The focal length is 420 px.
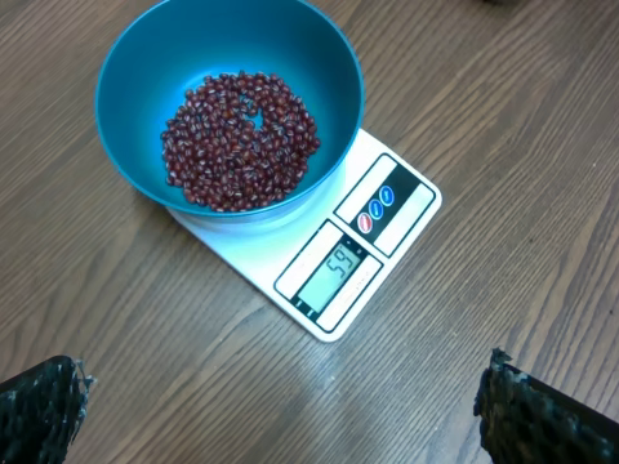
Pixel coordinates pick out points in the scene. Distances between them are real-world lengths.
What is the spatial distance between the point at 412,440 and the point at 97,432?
0.223 m

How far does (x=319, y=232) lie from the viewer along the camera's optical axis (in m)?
0.316

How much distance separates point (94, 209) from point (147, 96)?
4.23 inches

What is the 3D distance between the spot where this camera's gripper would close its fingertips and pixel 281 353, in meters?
0.223

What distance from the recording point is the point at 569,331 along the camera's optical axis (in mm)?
327

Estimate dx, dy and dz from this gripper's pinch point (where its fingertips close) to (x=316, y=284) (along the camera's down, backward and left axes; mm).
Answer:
(4, -213, -11)

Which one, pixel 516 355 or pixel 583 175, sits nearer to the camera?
pixel 516 355

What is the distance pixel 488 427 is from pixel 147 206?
30.4cm

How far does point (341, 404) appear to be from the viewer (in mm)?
303

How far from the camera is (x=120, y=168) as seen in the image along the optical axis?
23.5cm

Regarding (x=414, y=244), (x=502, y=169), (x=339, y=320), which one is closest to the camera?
(x=339, y=320)

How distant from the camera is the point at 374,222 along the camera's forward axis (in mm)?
325

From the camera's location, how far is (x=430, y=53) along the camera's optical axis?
39.5 centimetres

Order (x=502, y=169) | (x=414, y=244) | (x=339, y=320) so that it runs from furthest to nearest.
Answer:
1. (x=502, y=169)
2. (x=414, y=244)
3. (x=339, y=320)

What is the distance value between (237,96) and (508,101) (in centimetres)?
24.2

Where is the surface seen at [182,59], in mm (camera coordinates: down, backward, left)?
(-129, -308, 95)

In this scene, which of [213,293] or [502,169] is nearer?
[213,293]

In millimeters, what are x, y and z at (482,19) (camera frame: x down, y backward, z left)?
(-204, -410, -166)

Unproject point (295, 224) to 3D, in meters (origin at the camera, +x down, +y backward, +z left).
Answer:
(-0.005, -0.316, 0.011)

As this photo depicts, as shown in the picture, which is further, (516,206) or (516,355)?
(516,206)

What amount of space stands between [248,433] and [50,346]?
0.162 metres

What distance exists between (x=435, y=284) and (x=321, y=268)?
0.092 metres

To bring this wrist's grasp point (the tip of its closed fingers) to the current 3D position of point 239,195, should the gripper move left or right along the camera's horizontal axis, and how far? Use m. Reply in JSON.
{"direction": "left", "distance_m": 0.043}

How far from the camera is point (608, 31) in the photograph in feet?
1.350

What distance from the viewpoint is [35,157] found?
34.7 centimetres

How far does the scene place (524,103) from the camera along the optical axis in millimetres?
384

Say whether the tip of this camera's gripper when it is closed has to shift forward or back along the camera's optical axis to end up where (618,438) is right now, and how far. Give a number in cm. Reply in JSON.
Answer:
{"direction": "back", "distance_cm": 3.1}
